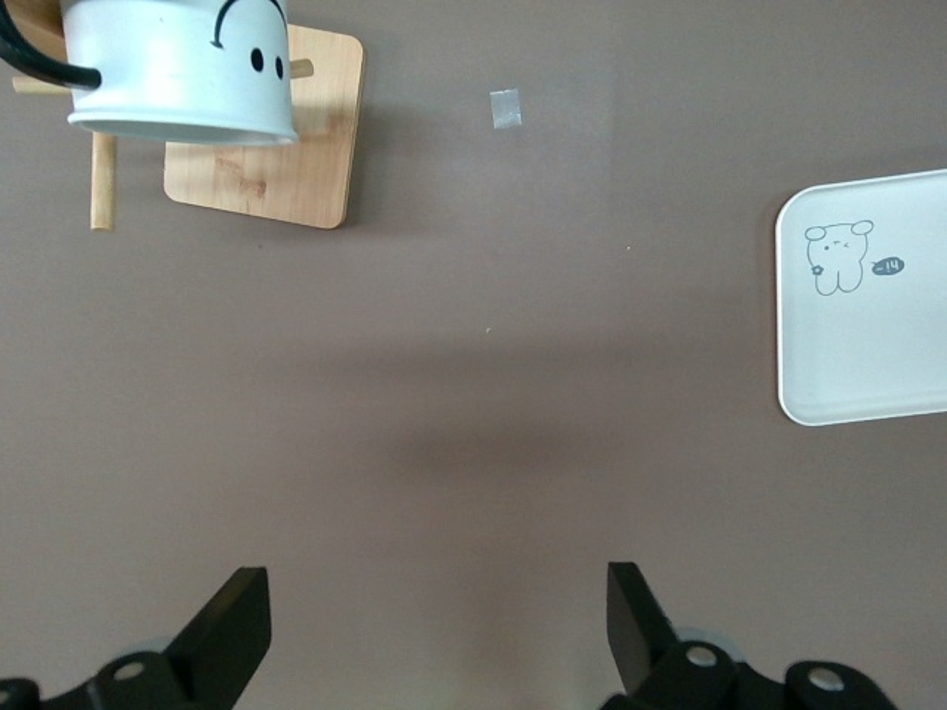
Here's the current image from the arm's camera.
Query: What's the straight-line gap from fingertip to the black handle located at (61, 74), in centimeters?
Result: 22.7 centimeters
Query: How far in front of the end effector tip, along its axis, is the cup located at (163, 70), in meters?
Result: 0.070 meters
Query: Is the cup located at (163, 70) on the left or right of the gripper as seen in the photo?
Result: left
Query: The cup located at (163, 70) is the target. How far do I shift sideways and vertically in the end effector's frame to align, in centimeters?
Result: 11.1 centimeters to the left, then 16.9 centimeters up
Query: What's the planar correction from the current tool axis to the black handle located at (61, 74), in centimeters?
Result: 14.4 centimeters to the left, then 16.4 centimeters up
